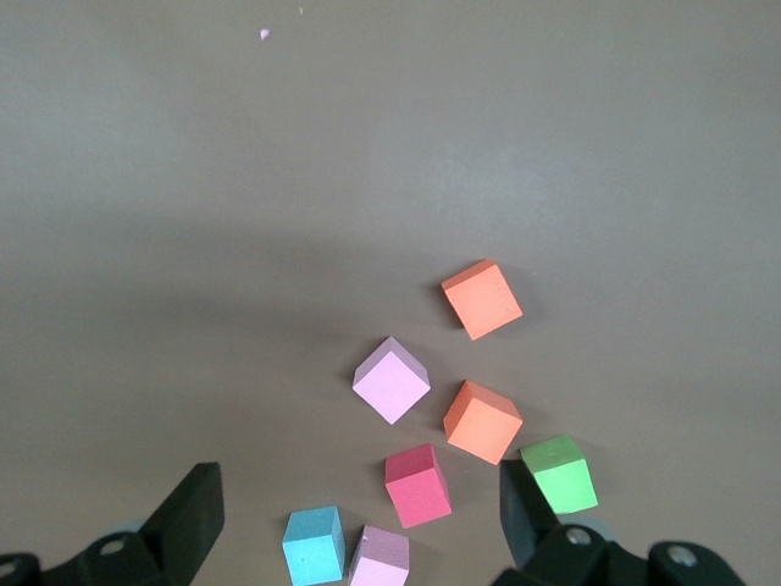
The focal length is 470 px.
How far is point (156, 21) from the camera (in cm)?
50.6
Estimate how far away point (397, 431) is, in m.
0.582
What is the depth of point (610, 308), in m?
0.546
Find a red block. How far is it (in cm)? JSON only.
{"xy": [416, 484], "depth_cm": 52.8}
